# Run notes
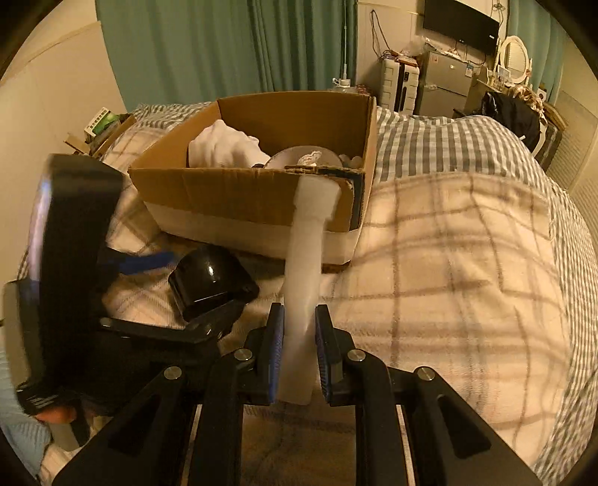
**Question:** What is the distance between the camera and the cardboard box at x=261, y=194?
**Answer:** The distance from the camera to the cardboard box at x=261, y=194 is 14.6 cm.

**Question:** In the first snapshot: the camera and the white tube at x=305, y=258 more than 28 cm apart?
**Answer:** No.

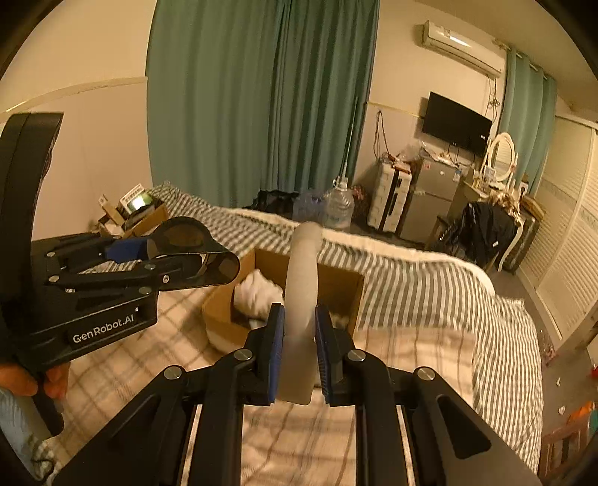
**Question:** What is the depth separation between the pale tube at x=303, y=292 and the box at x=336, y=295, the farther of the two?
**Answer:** How much farther the box at x=336, y=295 is than the pale tube at x=303, y=292 from the camera: 31.5 cm.

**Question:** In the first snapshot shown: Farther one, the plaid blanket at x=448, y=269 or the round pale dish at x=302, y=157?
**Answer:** Of the two, the plaid blanket at x=448, y=269 and the round pale dish at x=302, y=157, the farther is the round pale dish.

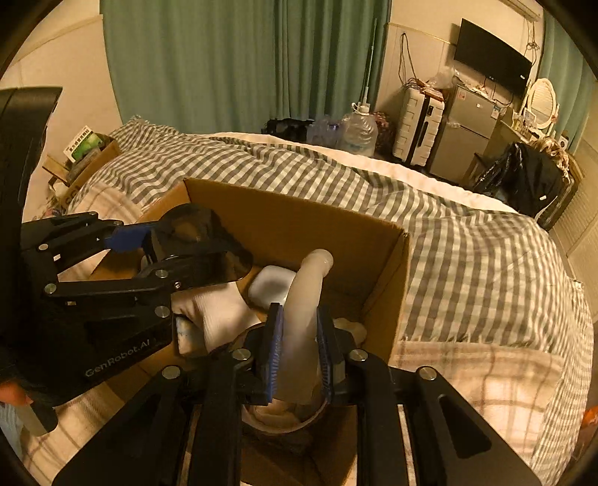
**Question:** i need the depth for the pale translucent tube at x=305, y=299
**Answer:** Looking through the camera, the pale translucent tube at x=305, y=299 is about 12.5 cm away.

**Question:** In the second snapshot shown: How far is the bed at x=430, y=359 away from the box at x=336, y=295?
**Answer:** The actual distance between the bed at x=430, y=359 and the box at x=336, y=295 is close to 21.8 cm.

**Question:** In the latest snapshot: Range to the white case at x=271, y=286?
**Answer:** The white case at x=271, y=286 appears at a camera distance of 22.9 cm.

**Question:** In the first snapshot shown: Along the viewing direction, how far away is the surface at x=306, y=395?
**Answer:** Measured from the camera, the surface at x=306, y=395 is 10.1 cm away.

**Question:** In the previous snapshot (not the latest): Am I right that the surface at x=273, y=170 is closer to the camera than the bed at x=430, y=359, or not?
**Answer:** No.

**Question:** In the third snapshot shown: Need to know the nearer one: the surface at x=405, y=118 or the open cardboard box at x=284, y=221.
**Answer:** Of the open cardboard box at x=284, y=221 and the surface at x=405, y=118, the one nearer the lens is the open cardboard box at x=284, y=221.

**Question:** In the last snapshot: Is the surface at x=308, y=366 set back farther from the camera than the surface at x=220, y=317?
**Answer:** No.

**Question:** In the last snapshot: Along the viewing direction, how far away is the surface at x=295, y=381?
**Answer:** The surface at x=295, y=381 has a depth from the camera of 10.2 cm.

